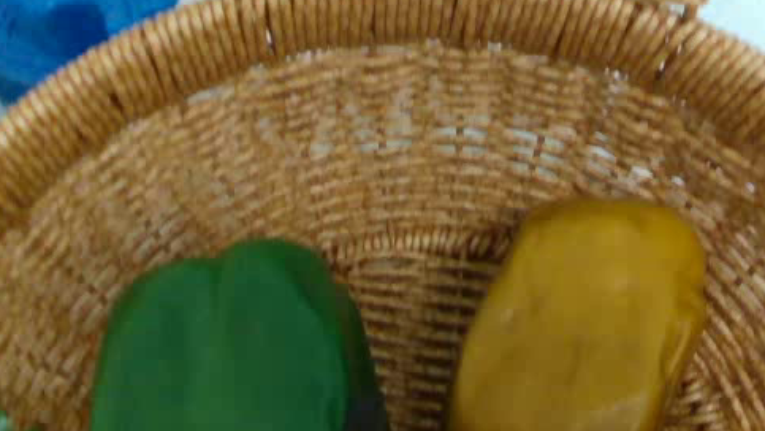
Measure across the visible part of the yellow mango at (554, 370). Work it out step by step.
Physical span ≈ 4.9 cm
Edge pixels: (465, 343), (668, 405)
Span in pixels = √((668 - 465)² + (405 - 343)²) = 212 px
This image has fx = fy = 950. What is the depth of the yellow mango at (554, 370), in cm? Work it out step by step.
Distance = focal length × physical span / span in pixels = 950 × 4.9 / 212 = 22.0 cm
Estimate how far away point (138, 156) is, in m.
0.251
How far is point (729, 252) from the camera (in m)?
0.252
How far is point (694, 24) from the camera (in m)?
0.218
